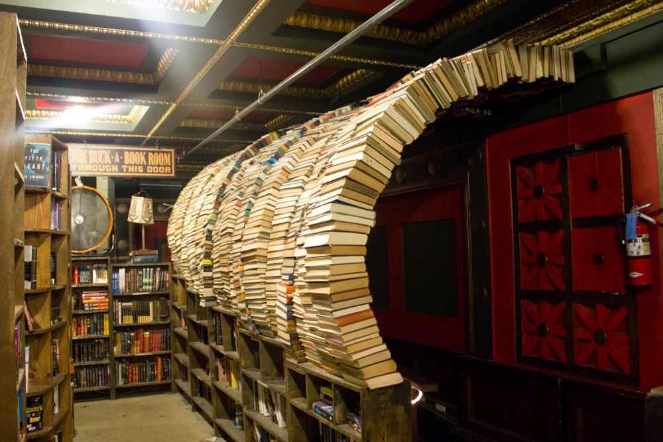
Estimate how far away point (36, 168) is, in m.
4.320
